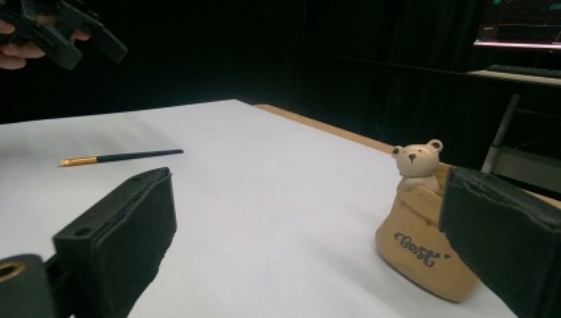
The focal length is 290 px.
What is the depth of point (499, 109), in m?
1.68
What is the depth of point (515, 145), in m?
1.56
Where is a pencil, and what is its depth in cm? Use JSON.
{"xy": [85, 160], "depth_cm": 36.4}
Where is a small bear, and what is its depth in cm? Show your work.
Position in the image: (417, 159)
Edges: (414, 185), (417, 144)
Size in the image = sqrt((417 - 414)^2 + (185 - 144)^2) = 41 px
Physical size ≈ 2.9 cm
Depth = focal length * physical size / size in the image = 290 * 2.9 / 41 = 20.5 cm
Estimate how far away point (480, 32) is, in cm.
140.9
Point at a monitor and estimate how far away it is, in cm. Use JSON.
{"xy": [520, 23], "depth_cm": 130.3}
